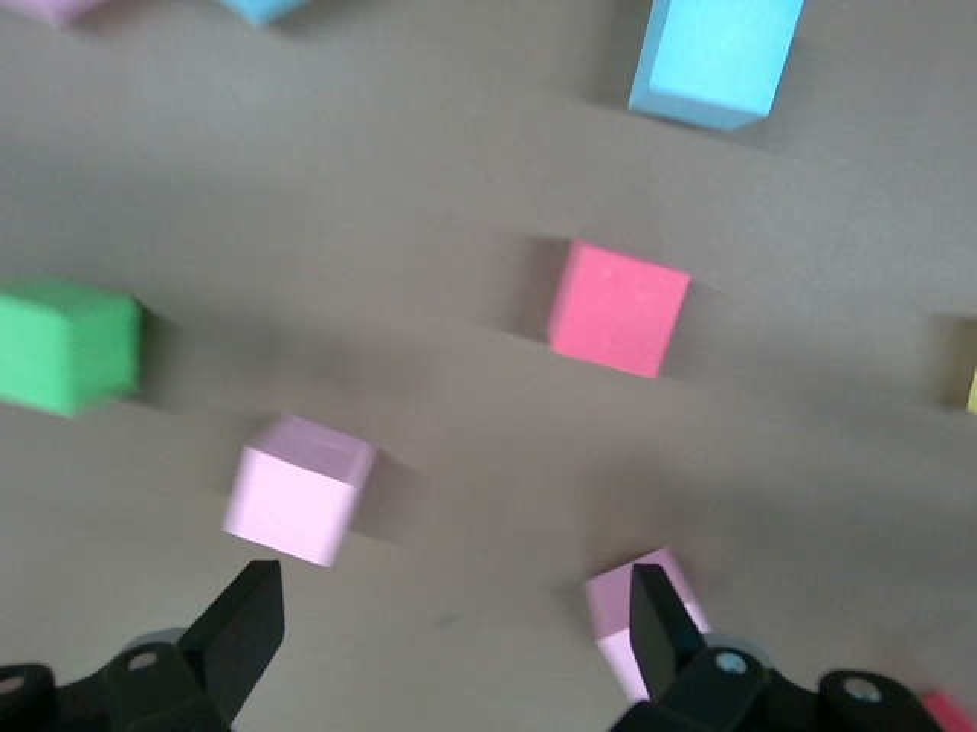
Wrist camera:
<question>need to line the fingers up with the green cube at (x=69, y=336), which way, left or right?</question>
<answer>Left.</answer>
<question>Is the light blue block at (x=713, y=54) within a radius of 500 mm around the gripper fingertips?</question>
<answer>Yes.</answer>
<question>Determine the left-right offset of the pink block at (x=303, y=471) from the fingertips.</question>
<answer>101 mm left.</answer>
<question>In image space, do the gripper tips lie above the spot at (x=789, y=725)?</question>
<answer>Yes.</answer>
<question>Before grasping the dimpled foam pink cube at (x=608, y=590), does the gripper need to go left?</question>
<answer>No.</answer>
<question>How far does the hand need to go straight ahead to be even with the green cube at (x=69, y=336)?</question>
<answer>173 mm.</answer>
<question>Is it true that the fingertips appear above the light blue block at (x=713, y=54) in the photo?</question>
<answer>No.</answer>
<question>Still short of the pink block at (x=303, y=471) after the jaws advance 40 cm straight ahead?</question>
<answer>No.</answer>
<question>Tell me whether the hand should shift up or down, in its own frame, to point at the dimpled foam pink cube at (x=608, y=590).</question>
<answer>Down.</answer>
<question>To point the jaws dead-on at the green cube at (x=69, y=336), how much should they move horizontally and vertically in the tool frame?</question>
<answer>230 mm left, 68 mm up.</answer>
